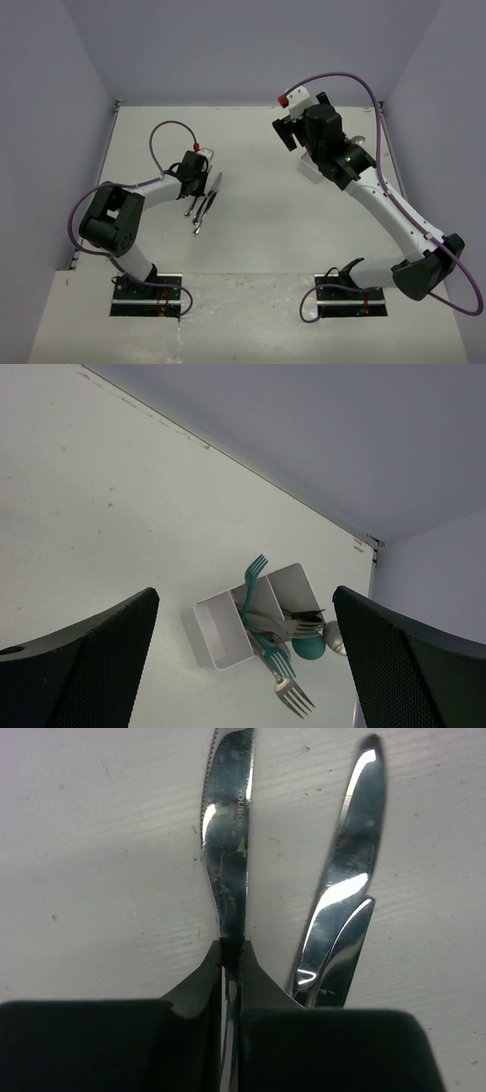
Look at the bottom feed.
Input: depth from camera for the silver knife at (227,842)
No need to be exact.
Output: Roughly 14cm.
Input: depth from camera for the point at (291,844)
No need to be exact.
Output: Roughly 13cm.
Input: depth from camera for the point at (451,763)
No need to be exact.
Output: Roughly 12cm.
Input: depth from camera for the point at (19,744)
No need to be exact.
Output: Roughly 13cm.
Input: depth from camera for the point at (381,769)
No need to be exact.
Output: Roughly 12cm.
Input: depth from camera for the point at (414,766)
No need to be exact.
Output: Roughly 12cm.
